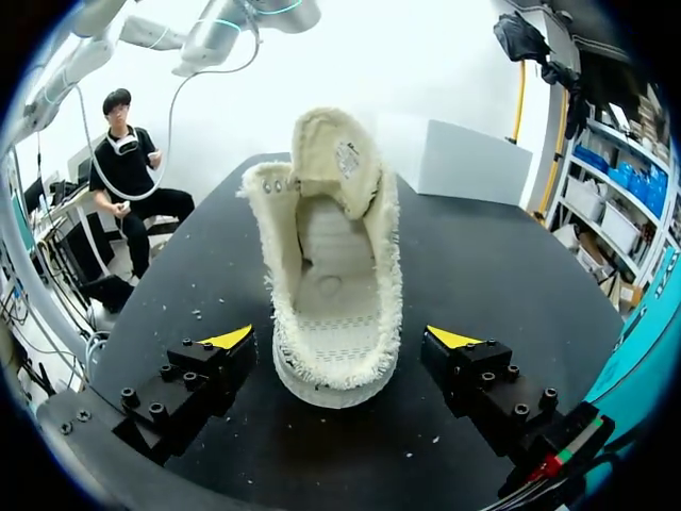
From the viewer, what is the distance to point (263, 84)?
1.076 meters

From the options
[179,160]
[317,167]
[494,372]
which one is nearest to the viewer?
[494,372]

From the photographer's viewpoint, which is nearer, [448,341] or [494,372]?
[494,372]

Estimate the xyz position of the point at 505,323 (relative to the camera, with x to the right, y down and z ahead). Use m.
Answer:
(0.148, 0.063, 0.155)

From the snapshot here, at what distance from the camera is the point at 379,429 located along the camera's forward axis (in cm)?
9.6

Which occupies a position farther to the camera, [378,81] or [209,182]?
[209,182]

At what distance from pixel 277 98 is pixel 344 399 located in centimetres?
155.7

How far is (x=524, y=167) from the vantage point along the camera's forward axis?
350mm

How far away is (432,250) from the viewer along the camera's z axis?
0.242m

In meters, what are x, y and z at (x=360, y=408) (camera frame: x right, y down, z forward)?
(0.011, 0.090, 0.108)

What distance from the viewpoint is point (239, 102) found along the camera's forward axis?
1.125 meters

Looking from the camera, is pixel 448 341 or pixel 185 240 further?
pixel 185 240

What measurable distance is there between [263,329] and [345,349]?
2.44 inches

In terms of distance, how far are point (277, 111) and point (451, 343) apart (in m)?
1.557

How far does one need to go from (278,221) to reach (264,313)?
0.070 metres

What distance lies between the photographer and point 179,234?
24.7 centimetres

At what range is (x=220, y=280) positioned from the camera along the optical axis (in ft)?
0.611

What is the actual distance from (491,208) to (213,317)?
0.476 metres

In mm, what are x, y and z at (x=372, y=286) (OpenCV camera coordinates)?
(25, 27, 176)

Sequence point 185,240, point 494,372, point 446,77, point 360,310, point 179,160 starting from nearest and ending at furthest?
point 494,372
point 360,310
point 185,240
point 446,77
point 179,160

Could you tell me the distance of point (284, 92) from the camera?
1134 millimetres

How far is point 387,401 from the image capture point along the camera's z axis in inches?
4.35

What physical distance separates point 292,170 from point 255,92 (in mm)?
1431
